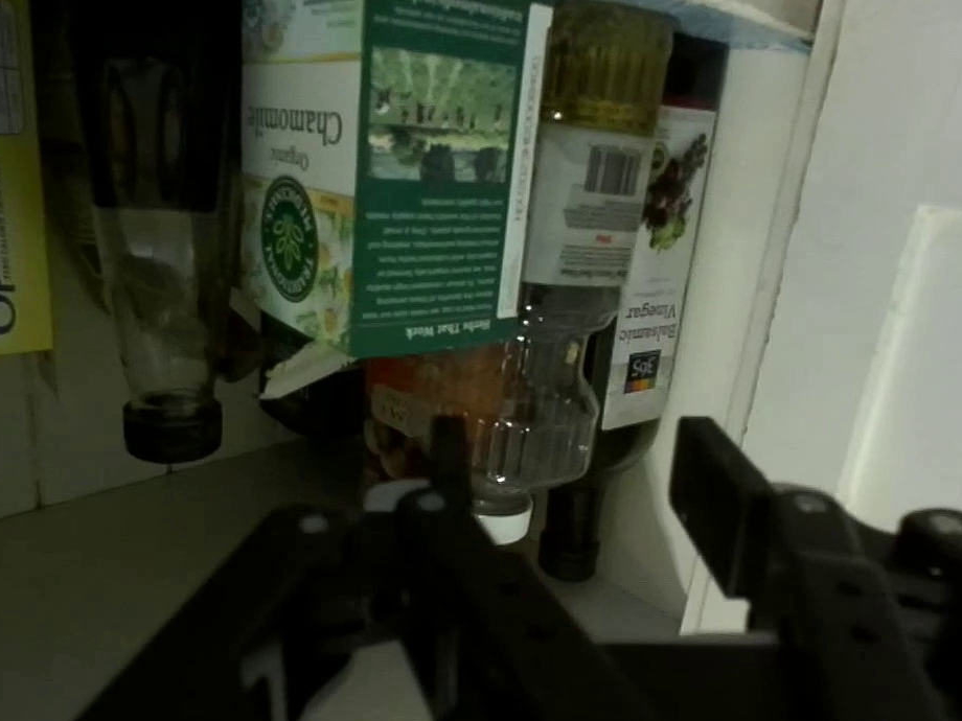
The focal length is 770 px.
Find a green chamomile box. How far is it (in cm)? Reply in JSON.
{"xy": [391, 82], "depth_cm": 21.5}
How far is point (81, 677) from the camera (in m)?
0.353
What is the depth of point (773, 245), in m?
0.316
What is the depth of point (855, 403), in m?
0.279
